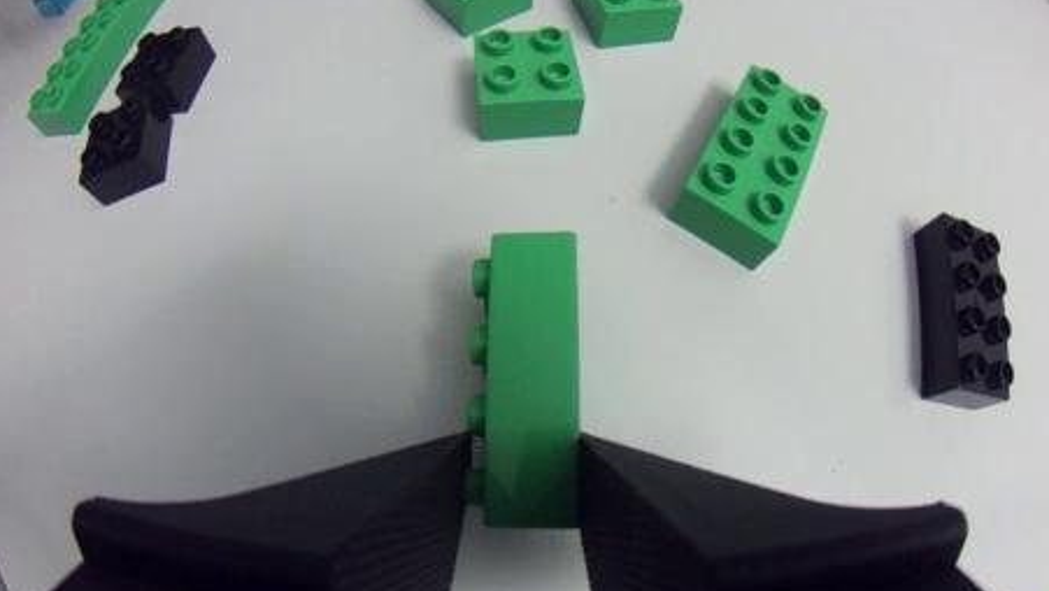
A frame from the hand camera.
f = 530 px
Operator: I need the length of the green two-by-four brick near column 526, row 343. Use centimetres. Tell me briefly.
Robot: Maybe 6.2 cm.
Operator: I'm curious how wide the green two-by-four brick near column 526, row 343 is. Use centimetres. Tell me briefly.
Robot: Around 1.9 cm across.
Operator: How far is the green two-by-four brick near column 526, row 343 from me, looking through this camera (centimetres)? Tell me briefly.
Robot: About 11.0 cm.
